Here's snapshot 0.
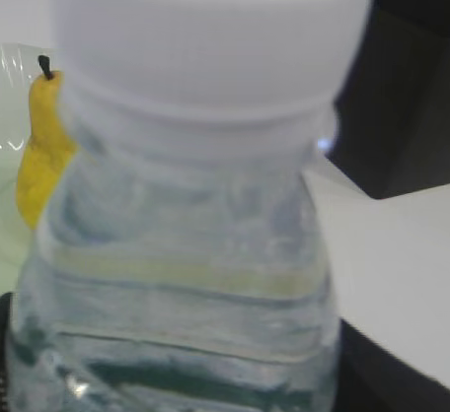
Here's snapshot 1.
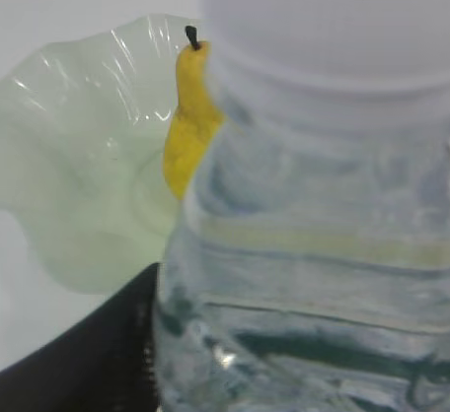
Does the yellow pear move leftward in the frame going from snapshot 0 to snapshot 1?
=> No
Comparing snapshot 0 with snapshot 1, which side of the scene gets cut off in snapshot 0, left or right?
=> Left
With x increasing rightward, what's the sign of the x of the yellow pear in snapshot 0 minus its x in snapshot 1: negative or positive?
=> Negative
